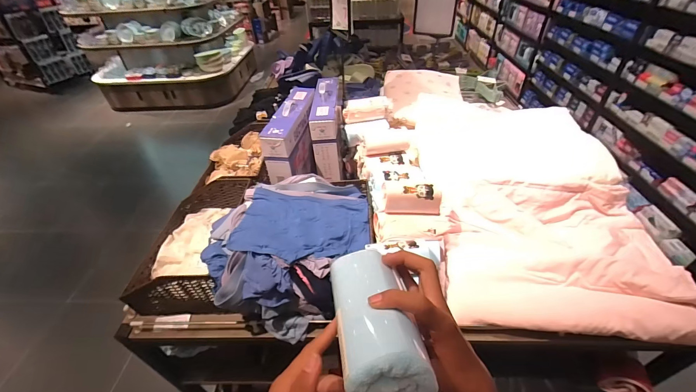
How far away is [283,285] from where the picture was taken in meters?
0.751

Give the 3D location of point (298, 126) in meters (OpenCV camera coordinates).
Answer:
(-0.173, -0.244, 1.074)

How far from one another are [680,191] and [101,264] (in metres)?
3.621

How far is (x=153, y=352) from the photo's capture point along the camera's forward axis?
1.004 m

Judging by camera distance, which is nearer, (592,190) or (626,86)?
(592,190)

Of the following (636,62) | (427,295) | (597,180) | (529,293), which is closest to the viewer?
(427,295)

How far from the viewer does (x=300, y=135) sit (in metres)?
1.093

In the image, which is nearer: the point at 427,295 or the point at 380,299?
the point at 380,299

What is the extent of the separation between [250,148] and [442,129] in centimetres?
83.2

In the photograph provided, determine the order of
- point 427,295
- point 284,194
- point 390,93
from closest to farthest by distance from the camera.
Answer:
point 427,295 → point 284,194 → point 390,93

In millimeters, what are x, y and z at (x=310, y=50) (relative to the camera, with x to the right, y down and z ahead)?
(-276, -1081, 2273)

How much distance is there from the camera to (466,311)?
0.807m

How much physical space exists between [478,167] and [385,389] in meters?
1.008

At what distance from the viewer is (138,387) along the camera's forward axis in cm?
151.0

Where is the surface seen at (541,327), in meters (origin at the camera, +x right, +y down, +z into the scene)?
(0.468, 0.318, 0.739)

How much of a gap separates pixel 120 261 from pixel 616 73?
3.704 meters

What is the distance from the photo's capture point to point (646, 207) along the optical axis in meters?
1.974

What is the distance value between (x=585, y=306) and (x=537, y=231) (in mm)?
235

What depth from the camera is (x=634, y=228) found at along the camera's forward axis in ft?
3.148

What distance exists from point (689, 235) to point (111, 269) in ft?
11.530

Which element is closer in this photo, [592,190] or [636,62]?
[592,190]

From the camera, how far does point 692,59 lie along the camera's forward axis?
5.513ft

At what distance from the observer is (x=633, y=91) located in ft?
6.724
